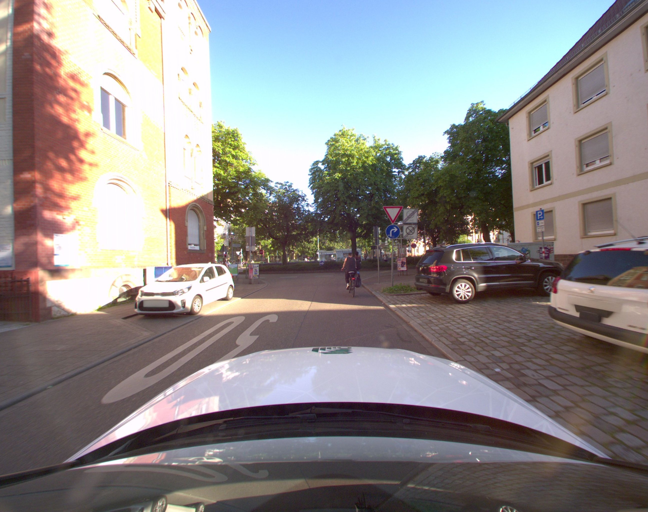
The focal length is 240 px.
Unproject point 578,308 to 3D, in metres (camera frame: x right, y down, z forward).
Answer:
(3.44, 0.73, 3.33)

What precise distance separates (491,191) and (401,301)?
1549 cm

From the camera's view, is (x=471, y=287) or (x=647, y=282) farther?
(x=471, y=287)

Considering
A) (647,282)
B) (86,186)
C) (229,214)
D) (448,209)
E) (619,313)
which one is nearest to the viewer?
(647,282)

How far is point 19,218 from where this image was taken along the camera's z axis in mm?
6467

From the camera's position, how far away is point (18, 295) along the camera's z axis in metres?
6.46

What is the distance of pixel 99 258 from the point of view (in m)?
8.20

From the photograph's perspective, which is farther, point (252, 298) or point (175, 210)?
point (175, 210)

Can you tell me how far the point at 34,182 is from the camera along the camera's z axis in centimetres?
653

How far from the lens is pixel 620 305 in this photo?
286 cm

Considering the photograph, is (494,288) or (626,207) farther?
(626,207)

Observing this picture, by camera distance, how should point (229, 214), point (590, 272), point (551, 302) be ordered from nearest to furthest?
point (590, 272), point (551, 302), point (229, 214)

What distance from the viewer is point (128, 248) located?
9.33 m

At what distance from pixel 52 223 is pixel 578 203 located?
20684mm

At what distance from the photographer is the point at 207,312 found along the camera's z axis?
7438 mm

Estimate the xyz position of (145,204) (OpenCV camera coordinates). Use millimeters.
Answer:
(-7793, -2122, 10329)

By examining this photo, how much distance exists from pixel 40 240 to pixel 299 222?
22.0 m

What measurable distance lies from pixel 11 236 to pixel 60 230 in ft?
3.10

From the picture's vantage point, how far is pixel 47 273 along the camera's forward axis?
6.58 m

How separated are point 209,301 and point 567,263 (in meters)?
8.88

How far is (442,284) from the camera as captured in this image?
6.81m

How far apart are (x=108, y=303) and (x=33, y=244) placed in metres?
2.71

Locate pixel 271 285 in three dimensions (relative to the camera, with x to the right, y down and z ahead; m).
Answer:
(-3.39, 1.83, 14.43)
